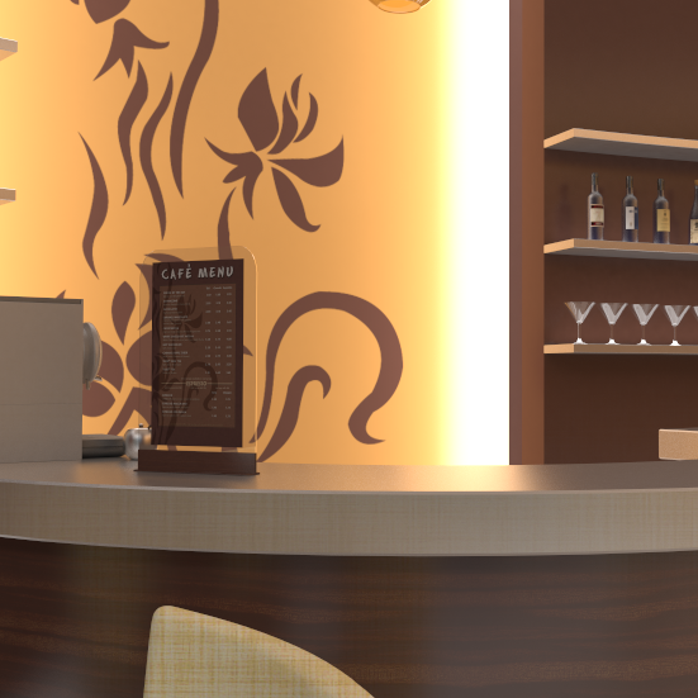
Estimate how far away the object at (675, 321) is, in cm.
483.4
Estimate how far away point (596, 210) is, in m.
4.646
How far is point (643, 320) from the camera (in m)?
4.712
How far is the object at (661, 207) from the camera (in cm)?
481.6
